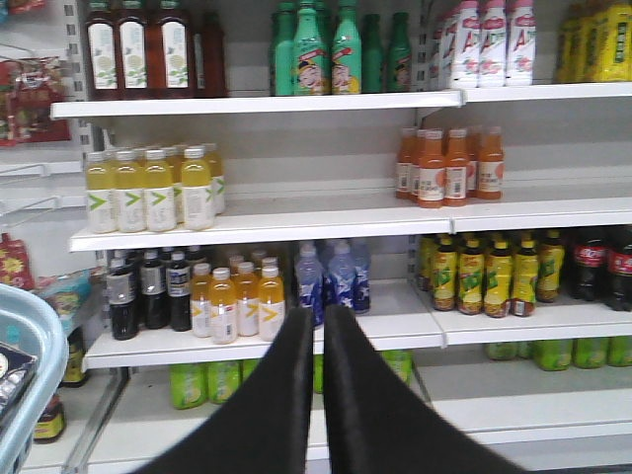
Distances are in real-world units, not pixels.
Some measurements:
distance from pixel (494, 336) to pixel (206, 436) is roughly 1.30 meters
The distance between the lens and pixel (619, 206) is 1.22 meters.
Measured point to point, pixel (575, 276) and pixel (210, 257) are 1.01 meters apart.
